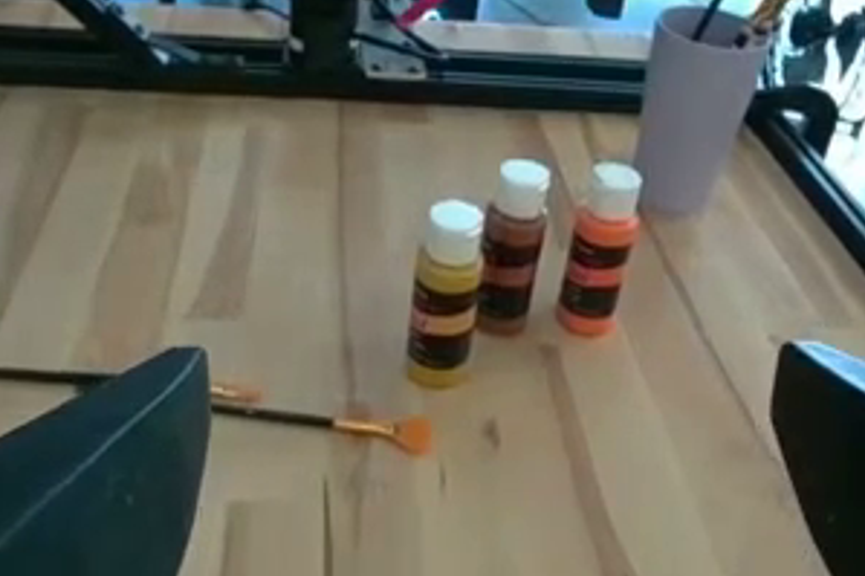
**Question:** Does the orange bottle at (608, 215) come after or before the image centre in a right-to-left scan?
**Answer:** before

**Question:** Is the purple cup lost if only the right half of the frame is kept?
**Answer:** no

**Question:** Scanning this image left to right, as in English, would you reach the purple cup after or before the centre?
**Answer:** after

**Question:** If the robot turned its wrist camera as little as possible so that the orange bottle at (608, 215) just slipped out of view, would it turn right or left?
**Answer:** left

